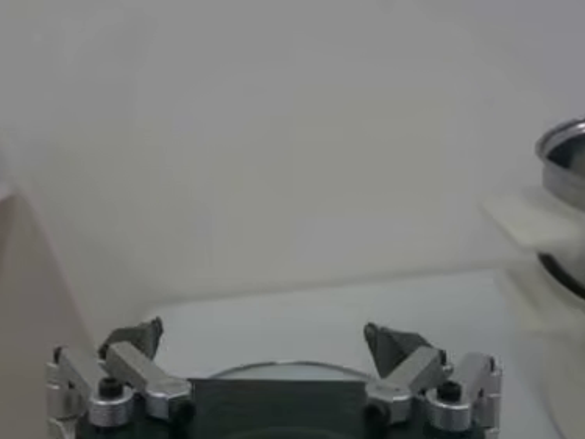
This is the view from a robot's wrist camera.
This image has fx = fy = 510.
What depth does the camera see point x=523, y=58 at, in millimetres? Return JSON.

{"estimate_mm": 607}

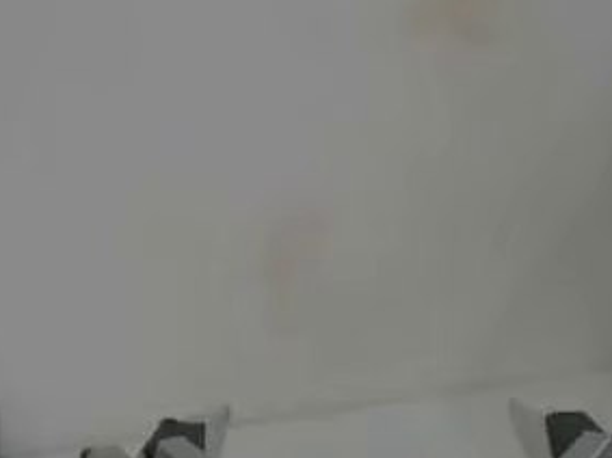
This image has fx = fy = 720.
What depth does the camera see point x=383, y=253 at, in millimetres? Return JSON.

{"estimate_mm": 588}

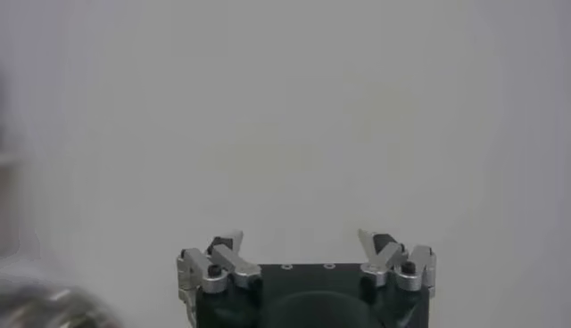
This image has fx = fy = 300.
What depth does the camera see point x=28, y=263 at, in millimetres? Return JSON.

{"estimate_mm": 721}

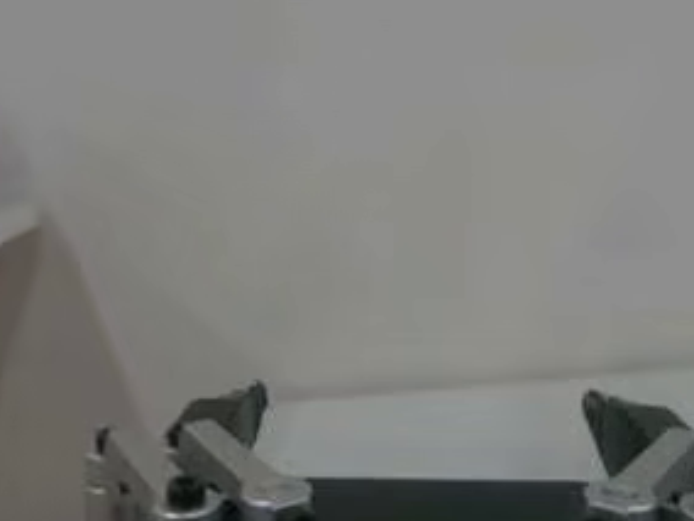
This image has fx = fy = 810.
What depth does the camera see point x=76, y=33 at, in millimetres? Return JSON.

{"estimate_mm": 673}

